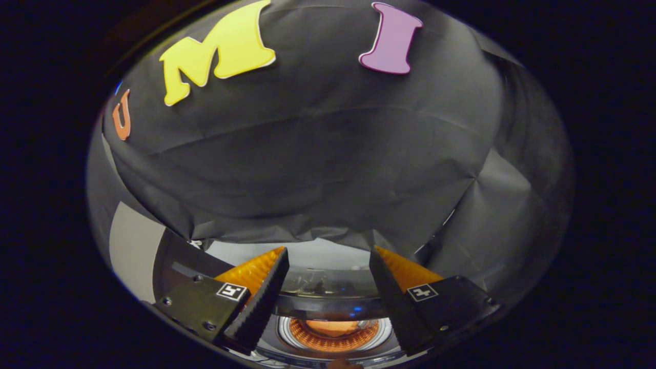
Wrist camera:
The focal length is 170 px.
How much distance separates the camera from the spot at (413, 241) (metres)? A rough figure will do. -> The camera is 0.70 m from the spot at (413, 241).
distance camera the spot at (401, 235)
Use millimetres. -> The depth is 727 mm.
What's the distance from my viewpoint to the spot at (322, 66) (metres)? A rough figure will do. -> Depth: 0.27 m.
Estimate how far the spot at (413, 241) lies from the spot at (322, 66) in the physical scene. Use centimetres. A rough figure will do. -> ~86 cm
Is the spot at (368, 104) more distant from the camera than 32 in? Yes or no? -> no
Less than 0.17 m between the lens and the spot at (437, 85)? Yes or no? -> no
